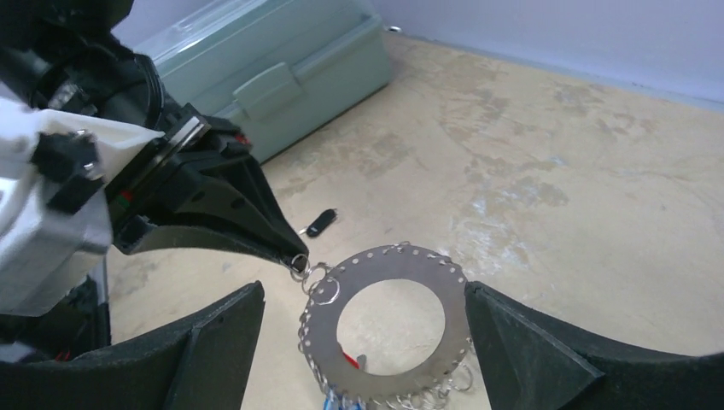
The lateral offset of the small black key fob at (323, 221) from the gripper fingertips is 6 cm to the left.
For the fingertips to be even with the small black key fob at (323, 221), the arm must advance 24 cm.
